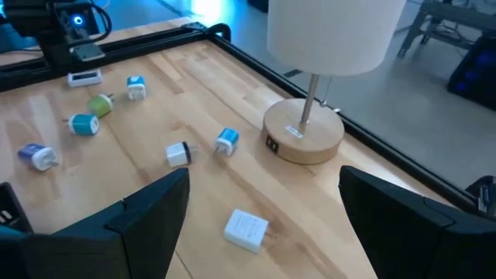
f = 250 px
The white block at pixel [246, 225] is the target; the vertical direction the white cylinder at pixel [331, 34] needs to travel in the image is down.
For the white cylinder to get to the white block at pixel [246, 225], it must be dragged across the image to the left.
